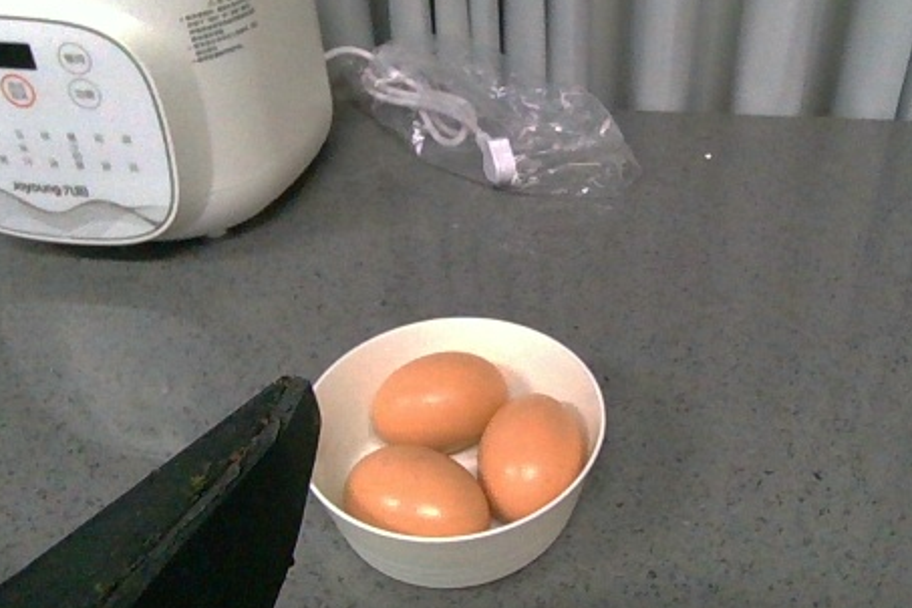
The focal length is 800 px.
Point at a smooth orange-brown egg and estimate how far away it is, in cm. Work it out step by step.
Position in the image: (407, 490)
Edge pixels: (348, 477), (488, 505)
Size in pixels = sqrt((488 - 348)^2 + (505 - 477)^2) = 143 px
Physical size ≈ 5.3 cm
Distance from the camera = focal length * physical size / size in pixels = 800 * 5.3 / 143 = 29.7 cm
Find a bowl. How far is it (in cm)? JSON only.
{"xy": [536, 363], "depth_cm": 35.2}
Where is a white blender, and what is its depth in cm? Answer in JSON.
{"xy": [125, 81], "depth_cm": 40.1}
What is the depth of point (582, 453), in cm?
30.8
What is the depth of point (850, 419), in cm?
37.6
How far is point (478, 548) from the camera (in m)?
0.268
